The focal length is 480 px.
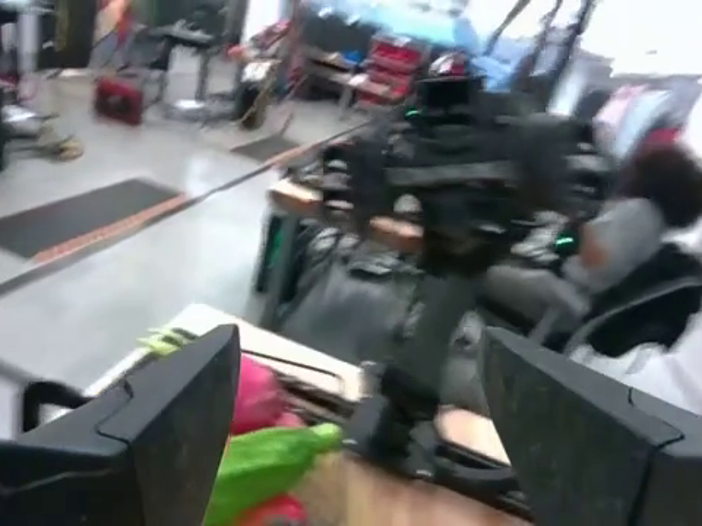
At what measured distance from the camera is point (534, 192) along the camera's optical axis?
31.3cm

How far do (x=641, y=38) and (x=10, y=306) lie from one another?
5.257m

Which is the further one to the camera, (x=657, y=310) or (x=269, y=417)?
(x=657, y=310)

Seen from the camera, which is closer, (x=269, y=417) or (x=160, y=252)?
(x=269, y=417)

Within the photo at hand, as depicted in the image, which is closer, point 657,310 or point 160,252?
point 657,310

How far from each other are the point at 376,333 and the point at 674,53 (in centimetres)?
403.8

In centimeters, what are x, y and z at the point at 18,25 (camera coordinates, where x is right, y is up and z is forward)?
(-241.8, 172.8, 329.2)

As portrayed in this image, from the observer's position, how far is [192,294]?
239.8cm

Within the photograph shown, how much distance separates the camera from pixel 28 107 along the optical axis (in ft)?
11.906

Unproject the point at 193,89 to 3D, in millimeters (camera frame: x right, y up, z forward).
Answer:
(-1809, 1990, 5343)

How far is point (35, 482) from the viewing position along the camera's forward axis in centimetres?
3.9

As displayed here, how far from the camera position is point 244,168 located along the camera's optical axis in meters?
4.456

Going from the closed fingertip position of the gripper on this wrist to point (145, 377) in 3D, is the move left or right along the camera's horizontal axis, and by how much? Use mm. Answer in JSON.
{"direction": "left", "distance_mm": 37}

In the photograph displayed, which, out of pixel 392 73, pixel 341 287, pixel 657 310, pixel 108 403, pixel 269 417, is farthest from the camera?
pixel 392 73

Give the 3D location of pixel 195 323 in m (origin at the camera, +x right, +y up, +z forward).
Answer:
(-0.263, -0.102, 0.782)

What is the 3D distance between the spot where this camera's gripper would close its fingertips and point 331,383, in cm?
66.0

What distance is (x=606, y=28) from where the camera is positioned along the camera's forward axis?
4481mm

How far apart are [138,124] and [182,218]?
2181 millimetres

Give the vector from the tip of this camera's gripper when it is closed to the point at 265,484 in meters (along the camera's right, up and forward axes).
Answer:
(-0.087, -0.193, 0.337)

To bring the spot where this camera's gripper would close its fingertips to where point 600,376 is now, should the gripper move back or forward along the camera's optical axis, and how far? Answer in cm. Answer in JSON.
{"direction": "back", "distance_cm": 2.8}

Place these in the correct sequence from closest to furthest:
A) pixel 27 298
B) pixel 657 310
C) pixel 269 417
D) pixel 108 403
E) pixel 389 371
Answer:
pixel 108 403, pixel 269 417, pixel 389 371, pixel 657 310, pixel 27 298

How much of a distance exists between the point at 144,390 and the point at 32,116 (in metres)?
4.299

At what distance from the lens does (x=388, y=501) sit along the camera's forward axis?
59.7cm

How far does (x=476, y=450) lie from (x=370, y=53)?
5.329 meters

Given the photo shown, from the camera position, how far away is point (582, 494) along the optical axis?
0.074 m

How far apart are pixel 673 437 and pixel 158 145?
4806mm

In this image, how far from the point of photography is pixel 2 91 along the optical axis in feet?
9.157
